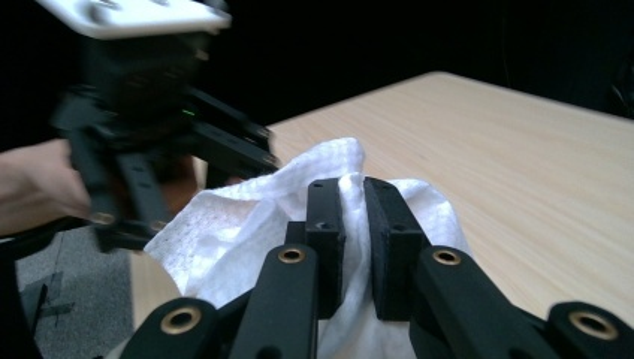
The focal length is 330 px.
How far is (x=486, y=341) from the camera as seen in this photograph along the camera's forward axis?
0.153ft

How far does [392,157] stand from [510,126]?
0.584ft

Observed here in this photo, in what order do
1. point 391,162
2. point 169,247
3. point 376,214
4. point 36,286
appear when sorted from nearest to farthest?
point 376,214
point 169,247
point 391,162
point 36,286

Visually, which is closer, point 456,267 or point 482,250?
point 456,267

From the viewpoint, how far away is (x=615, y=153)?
0.366 meters

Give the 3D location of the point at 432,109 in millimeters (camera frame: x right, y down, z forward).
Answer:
(186, -111, 519)

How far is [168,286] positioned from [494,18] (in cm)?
150.4

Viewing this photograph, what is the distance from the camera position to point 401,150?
428mm

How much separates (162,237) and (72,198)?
120 mm

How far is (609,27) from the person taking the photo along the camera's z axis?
47.23 inches

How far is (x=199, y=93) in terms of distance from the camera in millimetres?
193

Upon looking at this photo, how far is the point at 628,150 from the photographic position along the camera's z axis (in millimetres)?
367

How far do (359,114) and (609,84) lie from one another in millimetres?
1366

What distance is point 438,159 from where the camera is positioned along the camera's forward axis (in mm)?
399

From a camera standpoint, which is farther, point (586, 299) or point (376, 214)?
point (586, 299)

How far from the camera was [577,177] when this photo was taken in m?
0.339

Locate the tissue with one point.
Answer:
(299, 208)

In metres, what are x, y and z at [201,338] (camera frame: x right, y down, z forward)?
(-0.018, 0.025, 0.050)
